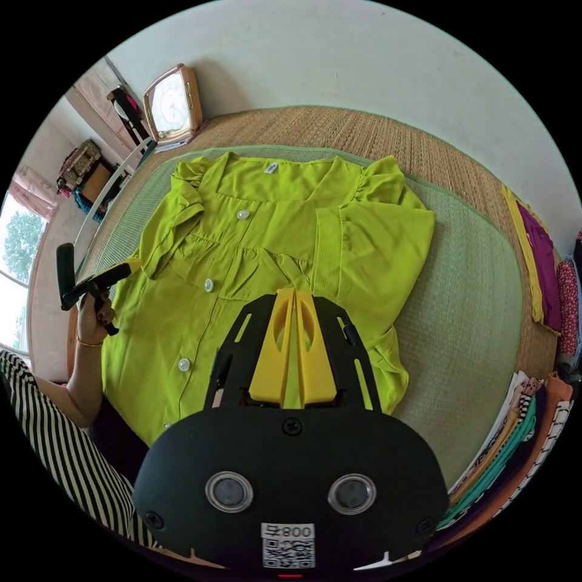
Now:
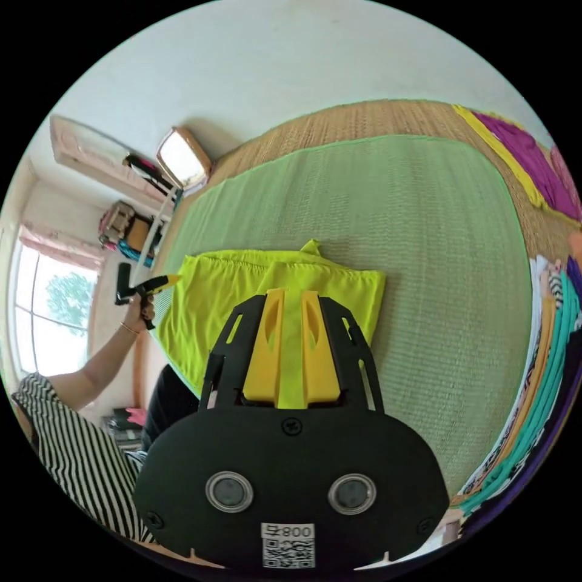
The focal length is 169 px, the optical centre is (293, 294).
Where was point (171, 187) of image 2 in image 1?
[145, 137]
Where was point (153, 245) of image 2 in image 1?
[108, 198]
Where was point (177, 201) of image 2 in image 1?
[146, 154]
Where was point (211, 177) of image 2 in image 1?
[196, 137]
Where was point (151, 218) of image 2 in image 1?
[115, 166]
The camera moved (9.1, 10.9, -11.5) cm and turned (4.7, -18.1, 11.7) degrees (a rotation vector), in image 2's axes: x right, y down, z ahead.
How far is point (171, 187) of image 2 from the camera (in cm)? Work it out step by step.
Same point in image 1: (145, 137)
Lens distortion: too large to triangulate
Depth ≈ 91.0 cm
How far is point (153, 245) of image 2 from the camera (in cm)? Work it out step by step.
Same point in image 1: (108, 198)
Lens distortion: too large to triangulate
Depth ≈ 179.8 cm
